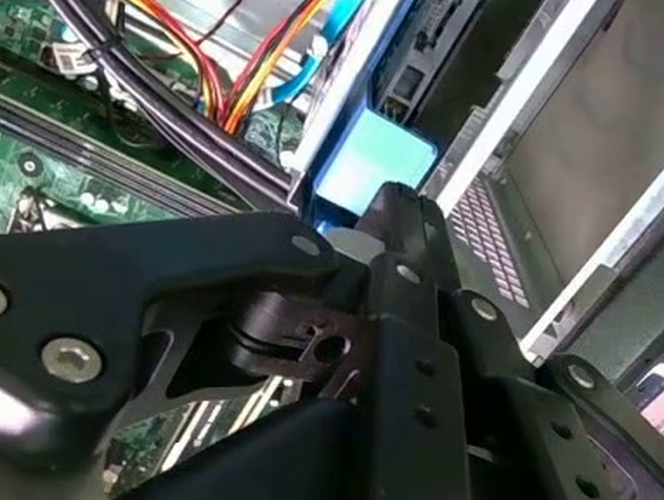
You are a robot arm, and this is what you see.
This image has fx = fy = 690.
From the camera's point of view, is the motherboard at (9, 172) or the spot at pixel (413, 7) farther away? the motherboard at (9, 172)
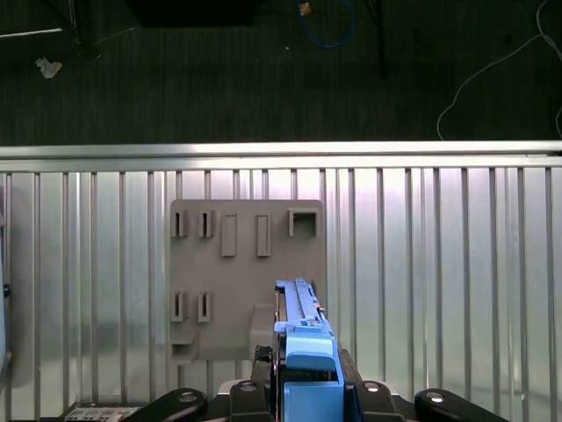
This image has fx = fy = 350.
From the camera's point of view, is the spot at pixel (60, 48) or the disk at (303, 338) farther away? the spot at pixel (60, 48)
